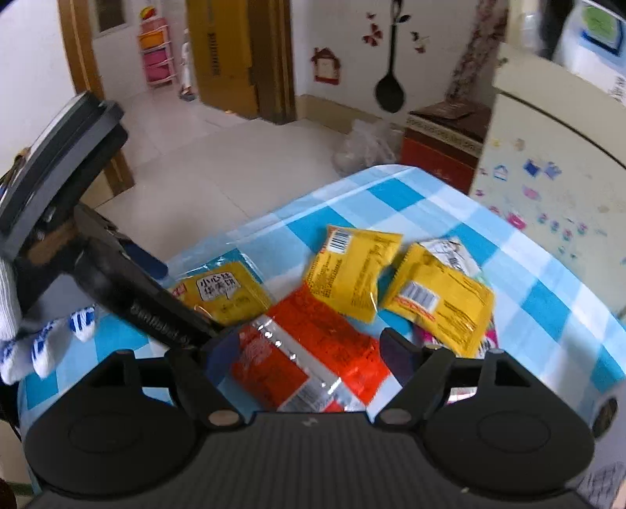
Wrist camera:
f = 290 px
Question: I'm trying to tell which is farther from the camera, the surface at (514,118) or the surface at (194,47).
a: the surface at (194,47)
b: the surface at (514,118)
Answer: a

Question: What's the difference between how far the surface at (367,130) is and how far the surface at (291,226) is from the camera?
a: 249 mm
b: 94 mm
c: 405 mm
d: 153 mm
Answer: c

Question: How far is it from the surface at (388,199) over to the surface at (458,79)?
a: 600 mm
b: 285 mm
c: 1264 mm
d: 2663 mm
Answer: a

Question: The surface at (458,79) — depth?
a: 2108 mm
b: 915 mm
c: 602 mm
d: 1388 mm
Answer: c

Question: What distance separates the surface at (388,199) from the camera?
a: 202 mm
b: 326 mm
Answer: b

